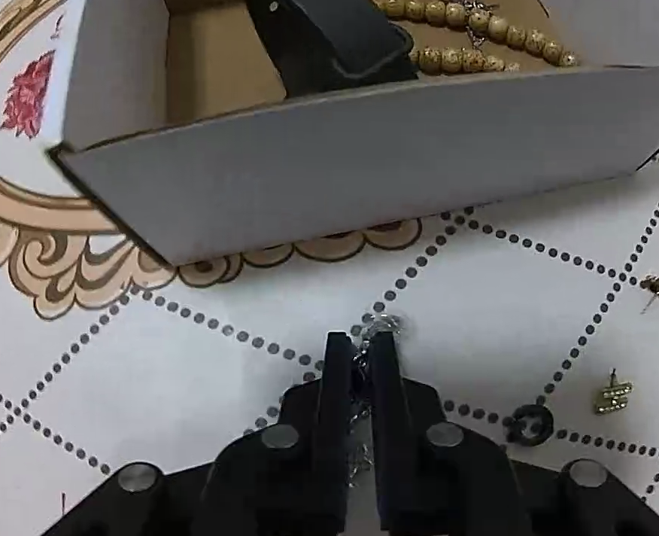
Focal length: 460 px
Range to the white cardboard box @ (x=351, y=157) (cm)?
9.8

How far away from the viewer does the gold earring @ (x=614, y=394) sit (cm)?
12.5

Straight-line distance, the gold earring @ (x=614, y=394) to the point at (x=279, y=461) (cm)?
11.2

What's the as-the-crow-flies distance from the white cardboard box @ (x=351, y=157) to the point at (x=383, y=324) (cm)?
5.7

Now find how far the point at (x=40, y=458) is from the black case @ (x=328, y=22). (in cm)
16.0

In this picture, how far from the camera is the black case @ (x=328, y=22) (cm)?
10.6

